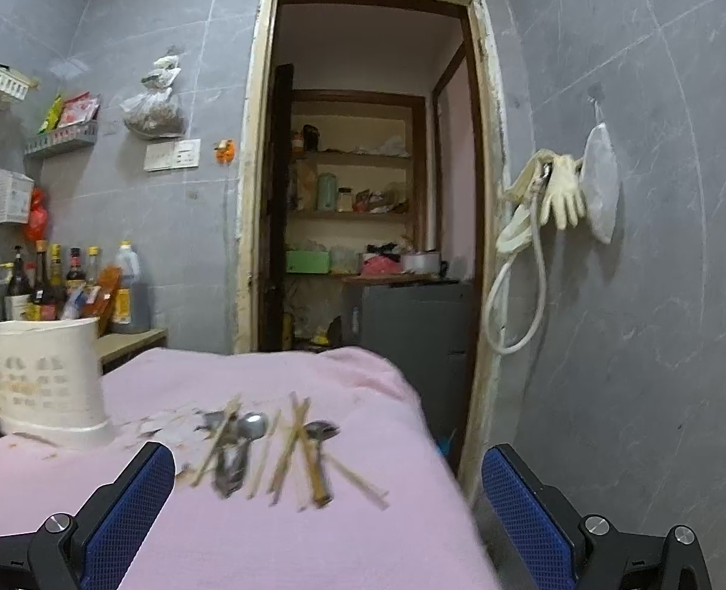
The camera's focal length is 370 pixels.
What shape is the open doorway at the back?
It is a tall, upright rectangle.
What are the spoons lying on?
A pink cloth
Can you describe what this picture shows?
Spoons and wooden sticks lie scattered on a pink cloth beside a cream plastic holder, with bottles, grey walls and an open doorway leading to shelves behind.
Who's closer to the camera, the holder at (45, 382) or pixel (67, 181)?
holder at (45, 382)
